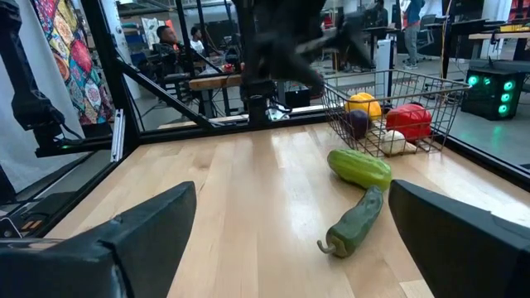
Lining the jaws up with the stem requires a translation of 6.2 cm right and 15.7 cm down.
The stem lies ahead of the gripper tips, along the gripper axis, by 15.1 cm.
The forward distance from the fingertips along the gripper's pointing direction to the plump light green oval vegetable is 29.4 cm.
